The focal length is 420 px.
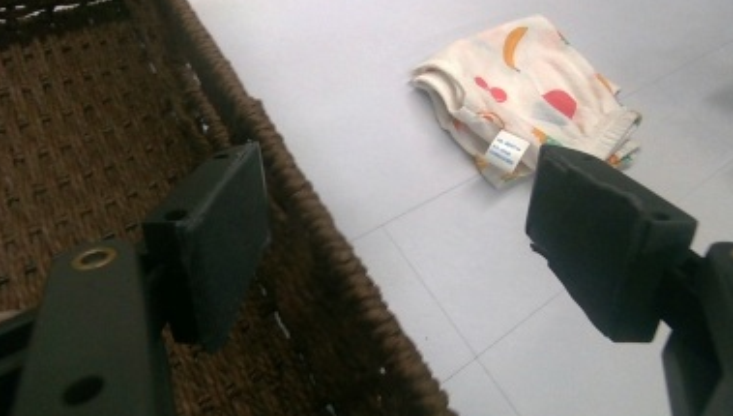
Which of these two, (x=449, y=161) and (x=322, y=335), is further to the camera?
(x=449, y=161)

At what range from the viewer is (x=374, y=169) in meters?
0.278

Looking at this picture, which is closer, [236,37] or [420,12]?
[236,37]

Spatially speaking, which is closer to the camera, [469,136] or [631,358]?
[631,358]

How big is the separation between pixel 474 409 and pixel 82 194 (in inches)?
9.54

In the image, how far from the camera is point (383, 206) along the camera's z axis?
0.869ft

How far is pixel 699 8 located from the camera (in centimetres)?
46.2

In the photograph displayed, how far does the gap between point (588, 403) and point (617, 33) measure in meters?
0.354

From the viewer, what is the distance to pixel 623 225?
79mm

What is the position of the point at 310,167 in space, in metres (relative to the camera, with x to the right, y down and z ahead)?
(-0.036, -0.026, 0.271)

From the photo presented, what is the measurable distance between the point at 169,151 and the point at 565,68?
0.308m

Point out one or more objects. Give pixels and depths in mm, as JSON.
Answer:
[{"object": "cloth", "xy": [528, 97], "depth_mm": 321}]

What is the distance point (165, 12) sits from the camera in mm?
180

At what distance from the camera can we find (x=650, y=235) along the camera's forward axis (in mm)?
75

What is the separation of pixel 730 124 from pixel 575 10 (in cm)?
17.4

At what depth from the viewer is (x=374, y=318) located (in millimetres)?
106

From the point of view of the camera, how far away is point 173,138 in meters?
0.263

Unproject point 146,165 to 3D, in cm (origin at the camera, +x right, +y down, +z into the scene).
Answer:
(-13.1, -2.5, 25.0)
